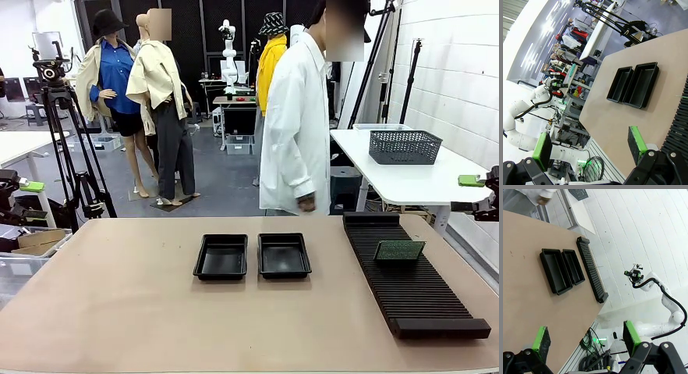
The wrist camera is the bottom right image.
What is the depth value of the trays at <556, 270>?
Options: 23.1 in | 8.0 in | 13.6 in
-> 23.1 in
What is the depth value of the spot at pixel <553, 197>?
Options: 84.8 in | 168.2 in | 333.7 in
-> 84.8 in
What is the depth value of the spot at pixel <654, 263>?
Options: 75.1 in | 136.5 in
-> 75.1 in
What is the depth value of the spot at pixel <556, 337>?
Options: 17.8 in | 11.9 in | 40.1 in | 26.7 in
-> 17.8 in
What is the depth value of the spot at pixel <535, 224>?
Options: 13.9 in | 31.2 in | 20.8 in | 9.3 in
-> 20.8 in
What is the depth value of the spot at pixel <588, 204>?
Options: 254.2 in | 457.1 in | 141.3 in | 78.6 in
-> 78.6 in
